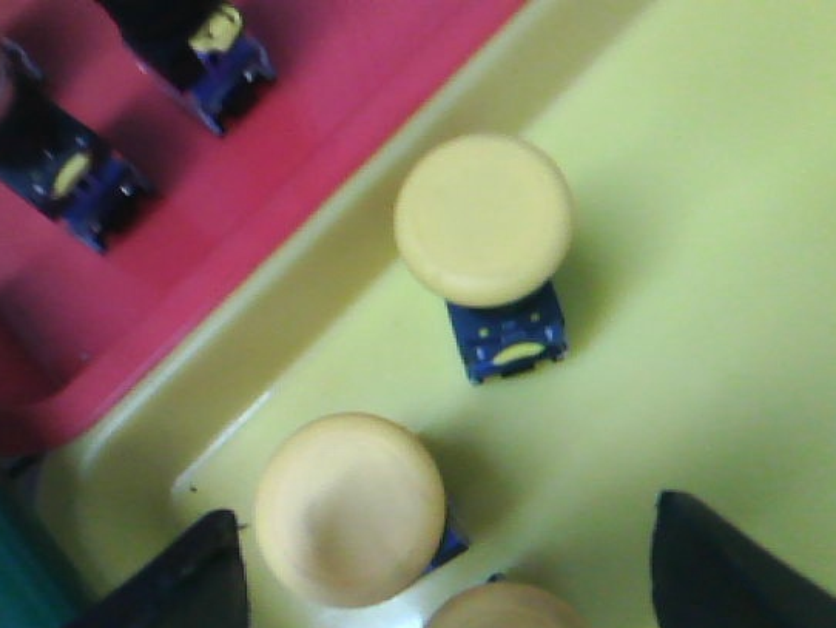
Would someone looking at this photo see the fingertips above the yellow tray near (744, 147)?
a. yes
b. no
b
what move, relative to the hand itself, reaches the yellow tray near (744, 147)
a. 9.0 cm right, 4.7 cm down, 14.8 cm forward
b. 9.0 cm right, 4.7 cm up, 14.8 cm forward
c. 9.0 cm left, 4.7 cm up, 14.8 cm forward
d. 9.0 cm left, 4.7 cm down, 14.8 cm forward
b
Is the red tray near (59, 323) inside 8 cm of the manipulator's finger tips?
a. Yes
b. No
b
